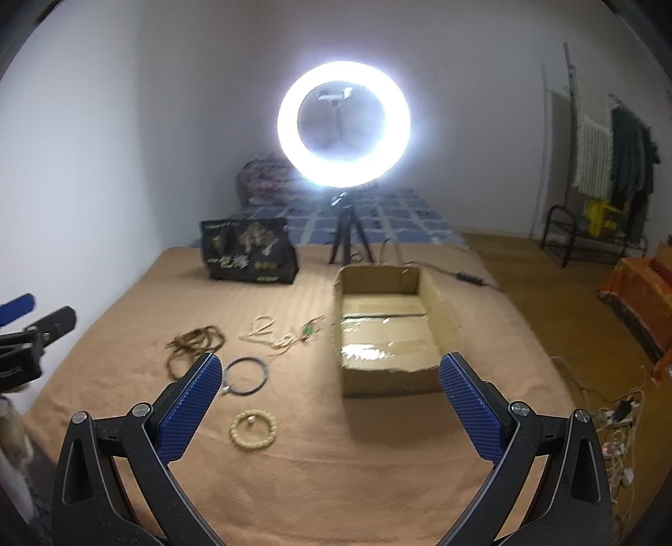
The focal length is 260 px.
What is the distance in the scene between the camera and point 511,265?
1307 mm

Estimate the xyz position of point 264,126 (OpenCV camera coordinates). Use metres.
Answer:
(-0.421, -0.971, 1.405)

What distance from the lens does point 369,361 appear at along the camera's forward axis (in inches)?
14.24

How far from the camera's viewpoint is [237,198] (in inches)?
49.79

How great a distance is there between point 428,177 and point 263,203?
111.8cm

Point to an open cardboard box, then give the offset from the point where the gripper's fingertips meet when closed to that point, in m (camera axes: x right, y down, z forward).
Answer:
(388, 336), offset (0.092, 0.057, 0.276)

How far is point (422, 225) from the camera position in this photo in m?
0.944

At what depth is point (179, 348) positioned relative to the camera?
38.5 cm

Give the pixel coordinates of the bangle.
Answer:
(245,375)

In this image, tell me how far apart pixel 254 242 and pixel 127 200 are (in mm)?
430

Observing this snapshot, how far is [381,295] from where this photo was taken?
0.507m

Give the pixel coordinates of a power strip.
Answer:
[610,421]

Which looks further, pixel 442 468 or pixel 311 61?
pixel 311 61

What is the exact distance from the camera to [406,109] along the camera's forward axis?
0.381m

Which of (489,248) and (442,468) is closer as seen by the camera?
(442,468)

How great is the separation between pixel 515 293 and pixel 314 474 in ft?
4.175

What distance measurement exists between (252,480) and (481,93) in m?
2.135

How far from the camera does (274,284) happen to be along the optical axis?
57.0cm

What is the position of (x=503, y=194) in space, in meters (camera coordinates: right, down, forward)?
(1.318, -0.643, 1.573)

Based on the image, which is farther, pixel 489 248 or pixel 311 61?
pixel 489 248
